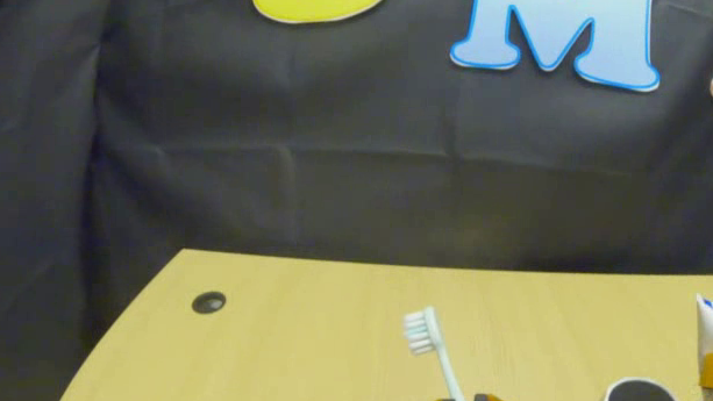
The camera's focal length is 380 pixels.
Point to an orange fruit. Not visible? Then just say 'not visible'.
not visible

